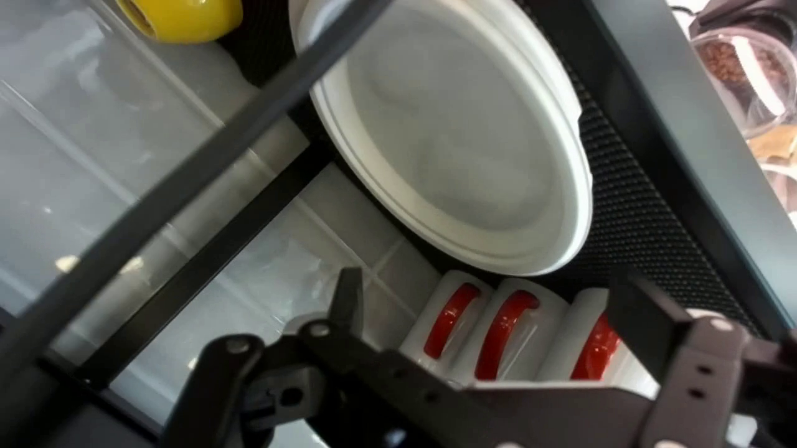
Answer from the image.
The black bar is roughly 2.8 cm across.
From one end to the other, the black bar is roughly 30.2 cm.
